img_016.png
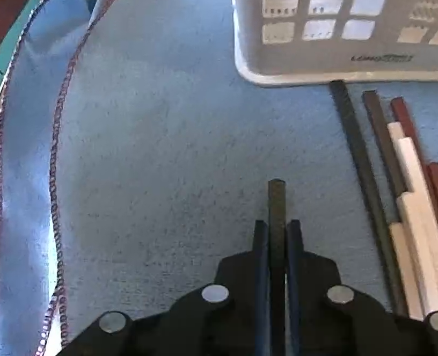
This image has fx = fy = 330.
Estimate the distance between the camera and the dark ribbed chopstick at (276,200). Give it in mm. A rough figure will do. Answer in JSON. {"result_mm": 141}
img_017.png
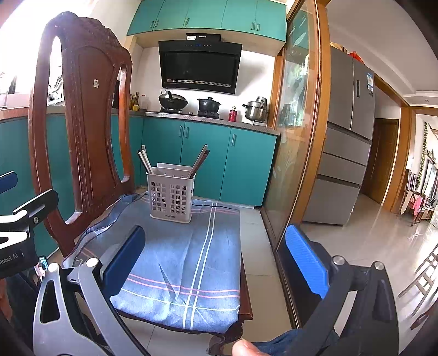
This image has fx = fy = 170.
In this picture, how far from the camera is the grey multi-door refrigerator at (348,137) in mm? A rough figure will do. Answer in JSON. {"result_mm": 1202}
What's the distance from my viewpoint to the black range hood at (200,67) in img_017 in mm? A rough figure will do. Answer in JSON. {"result_mm": 1548}
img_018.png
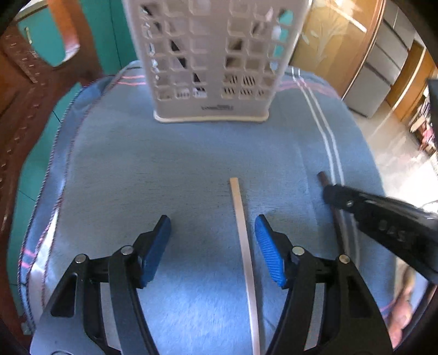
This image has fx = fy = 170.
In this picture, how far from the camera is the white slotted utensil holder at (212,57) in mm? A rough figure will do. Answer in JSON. {"result_mm": 106}
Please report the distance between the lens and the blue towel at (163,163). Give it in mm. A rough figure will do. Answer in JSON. {"result_mm": 142}
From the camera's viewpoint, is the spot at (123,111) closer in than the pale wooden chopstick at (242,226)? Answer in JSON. {"result": false}
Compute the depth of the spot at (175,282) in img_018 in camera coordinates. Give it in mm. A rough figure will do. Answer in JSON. {"result_mm": 97}
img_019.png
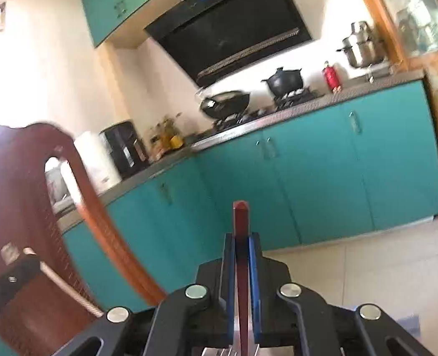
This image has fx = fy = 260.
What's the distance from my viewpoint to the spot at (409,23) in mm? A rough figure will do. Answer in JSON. {"result_mm": 754}
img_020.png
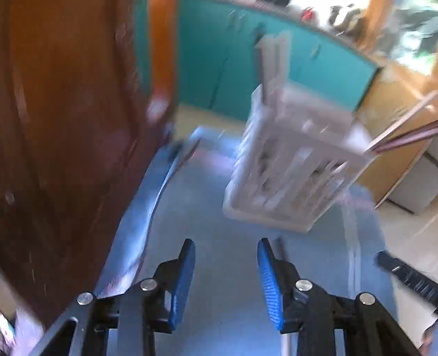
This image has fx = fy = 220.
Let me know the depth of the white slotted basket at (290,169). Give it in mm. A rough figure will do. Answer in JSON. {"result_mm": 215}
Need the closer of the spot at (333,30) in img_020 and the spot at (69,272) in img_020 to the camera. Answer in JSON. {"result": "spot at (69,272) in img_020"}
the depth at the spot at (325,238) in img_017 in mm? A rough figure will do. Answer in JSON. {"result_mm": 1252}
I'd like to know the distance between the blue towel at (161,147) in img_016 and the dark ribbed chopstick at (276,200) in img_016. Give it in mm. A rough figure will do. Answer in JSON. {"result_mm": 59}
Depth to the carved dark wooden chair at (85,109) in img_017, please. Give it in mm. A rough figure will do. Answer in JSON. {"result_mm": 295}
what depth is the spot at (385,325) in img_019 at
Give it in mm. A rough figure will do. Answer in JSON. {"result_mm": 54}
